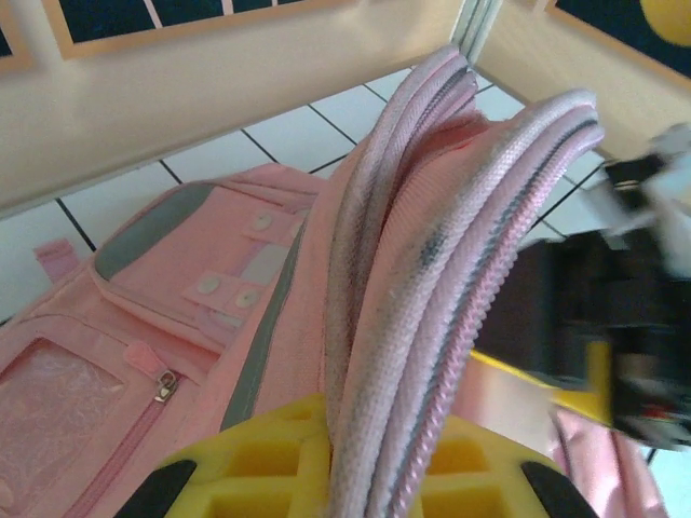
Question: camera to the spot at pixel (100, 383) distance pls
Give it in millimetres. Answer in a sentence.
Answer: The camera sees the spot at pixel (100, 383) at a depth of 309 mm.

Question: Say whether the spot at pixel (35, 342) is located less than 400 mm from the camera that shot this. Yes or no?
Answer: yes

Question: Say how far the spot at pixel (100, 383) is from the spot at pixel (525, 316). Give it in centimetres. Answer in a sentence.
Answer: Between the spot at pixel (100, 383) and the spot at pixel (525, 316), the distance is 29.2 cm.

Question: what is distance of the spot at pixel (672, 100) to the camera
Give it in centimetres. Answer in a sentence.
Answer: Measured from the camera, the spot at pixel (672, 100) is 55.8 cm away.

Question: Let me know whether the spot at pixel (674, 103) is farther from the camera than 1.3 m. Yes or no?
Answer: no

